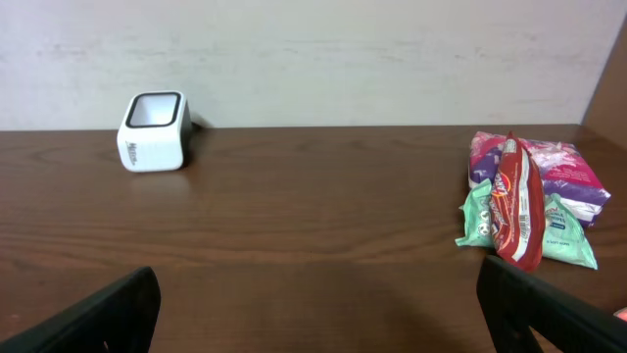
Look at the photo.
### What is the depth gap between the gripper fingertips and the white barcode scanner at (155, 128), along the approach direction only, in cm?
35.8 cm.

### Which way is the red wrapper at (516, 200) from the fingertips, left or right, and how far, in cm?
Right by 19.8 cm.

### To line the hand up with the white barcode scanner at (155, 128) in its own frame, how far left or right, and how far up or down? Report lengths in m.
Left by 0.221 m, then down by 0.054 m.

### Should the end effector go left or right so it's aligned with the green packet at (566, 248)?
Right.

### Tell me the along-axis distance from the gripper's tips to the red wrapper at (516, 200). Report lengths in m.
0.197 m.

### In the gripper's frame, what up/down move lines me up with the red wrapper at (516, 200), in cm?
Down by 7.8 cm.

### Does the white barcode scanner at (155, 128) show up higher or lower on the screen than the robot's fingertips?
Higher.

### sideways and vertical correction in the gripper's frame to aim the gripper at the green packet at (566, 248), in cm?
Right by 24.7 cm, then down by 12.0 cm.

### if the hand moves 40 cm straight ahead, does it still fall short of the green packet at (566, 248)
No.

